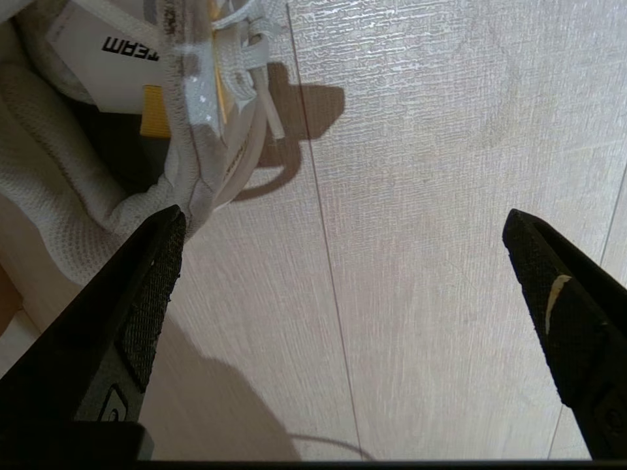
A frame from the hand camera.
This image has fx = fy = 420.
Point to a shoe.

(21, 144)

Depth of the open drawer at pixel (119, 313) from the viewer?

No open drawer in view.

